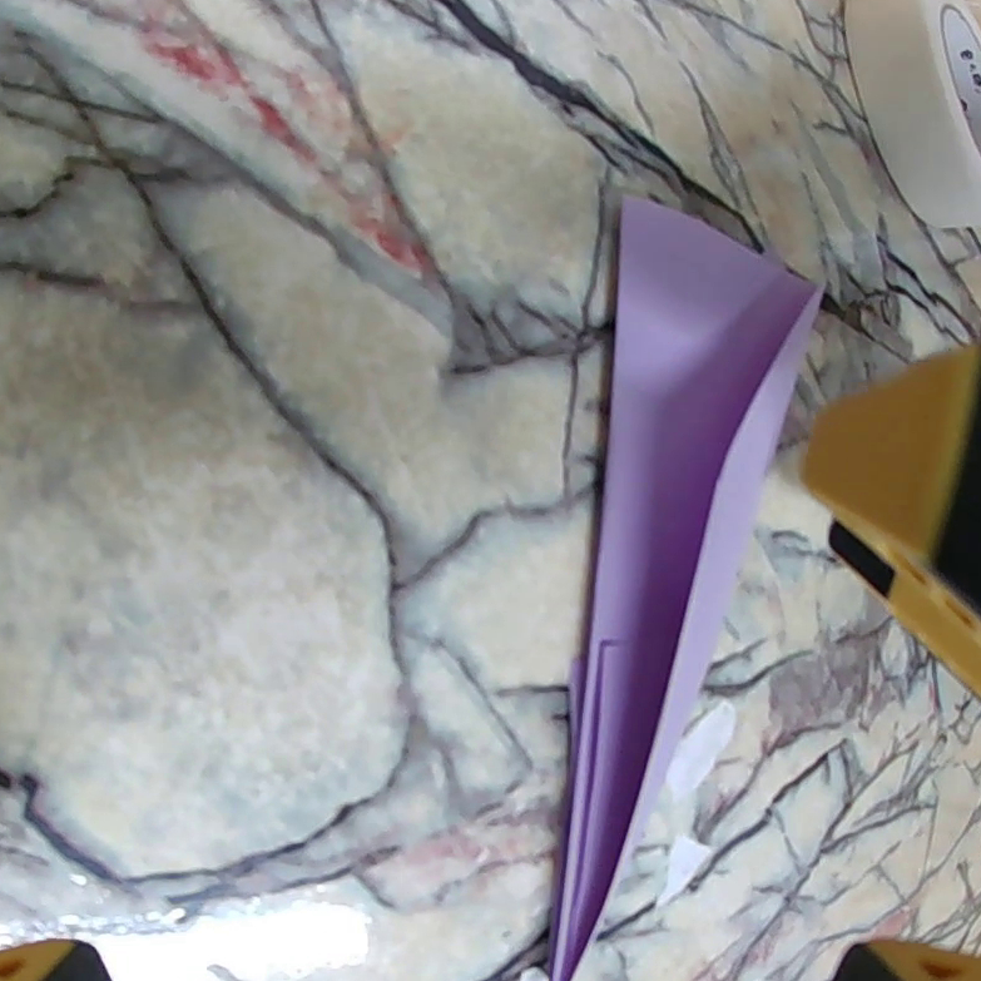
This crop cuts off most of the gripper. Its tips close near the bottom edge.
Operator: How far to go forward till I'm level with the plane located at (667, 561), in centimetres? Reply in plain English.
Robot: That'd be 11.2 cm.
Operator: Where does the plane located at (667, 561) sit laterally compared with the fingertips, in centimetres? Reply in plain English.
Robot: 5.6 cm right, roughly.
